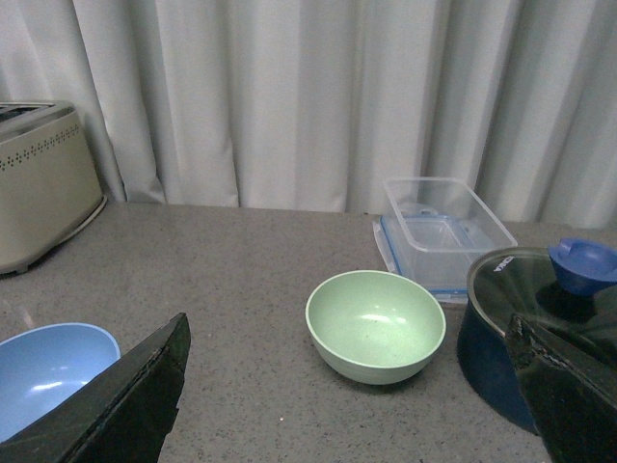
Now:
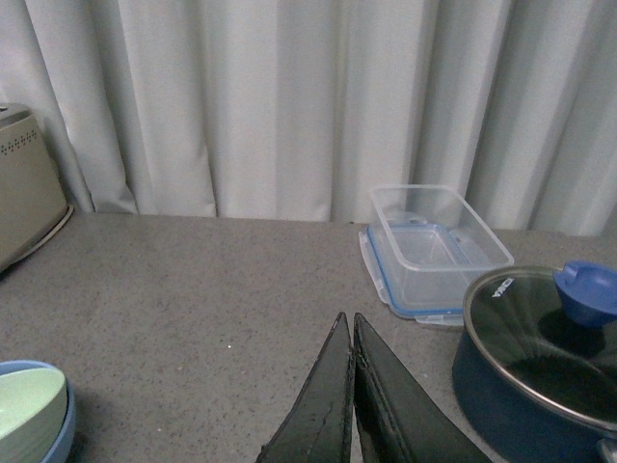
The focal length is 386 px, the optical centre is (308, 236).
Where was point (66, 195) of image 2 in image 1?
[101, 185]
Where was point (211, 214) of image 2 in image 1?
[234, 204]
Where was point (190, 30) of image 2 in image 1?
[220, 33]
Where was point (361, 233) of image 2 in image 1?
[374, 223]
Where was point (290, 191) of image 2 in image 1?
[309, 183]
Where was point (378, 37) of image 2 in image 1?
[393, 38]
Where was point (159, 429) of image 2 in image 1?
[192, 384]
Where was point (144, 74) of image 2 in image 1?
[177, 73]
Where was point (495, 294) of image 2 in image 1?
[496, 269]
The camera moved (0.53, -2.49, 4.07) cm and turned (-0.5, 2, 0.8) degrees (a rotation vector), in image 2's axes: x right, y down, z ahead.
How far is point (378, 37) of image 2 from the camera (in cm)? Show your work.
Match in image 1: (393, 38)
Lens distortion: small
Without the rotation = (393, 38) rotated by (0.5, -2, -0.8) degrees = (377, 34)
Shift in y = 34 - 37 = -3 px, too small to triangulate
Depth by eye ≈ 50.3 cm
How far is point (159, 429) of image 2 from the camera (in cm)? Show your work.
Match in image 1: (192, 384)
Lens distortion: small
Without the rotation = (192, 384) rotated by (0.5, -2, -0.8) degrees = (180, 383)
Shift in y = 383 - 429 = -46 px
Pixels from centre = 383 - 236 = 147 px
Depth = (focal length · move down - pixels from centre · move ahead) / shift = (386 · (-2.49) - 147 · 4.07) / (-46) = (-961.14 - 598.29) / (-46) = -1559.43 / (-46) = 33.9 cm
